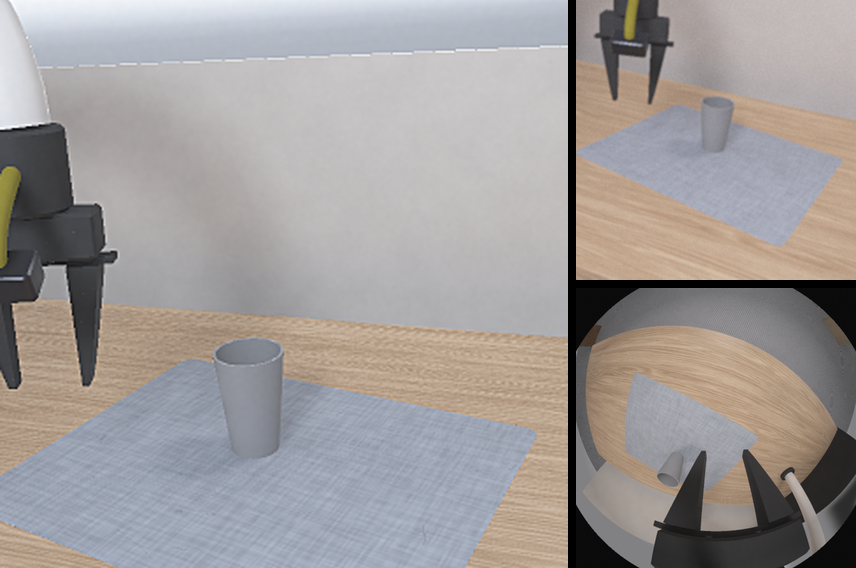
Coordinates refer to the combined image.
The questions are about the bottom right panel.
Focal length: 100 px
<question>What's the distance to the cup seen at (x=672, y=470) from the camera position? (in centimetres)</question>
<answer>24.2 cm</answer>
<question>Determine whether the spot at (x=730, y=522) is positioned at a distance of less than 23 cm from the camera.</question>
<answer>no</answer>
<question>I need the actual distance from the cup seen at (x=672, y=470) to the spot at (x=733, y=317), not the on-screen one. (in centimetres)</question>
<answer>125.4 cm</answer>
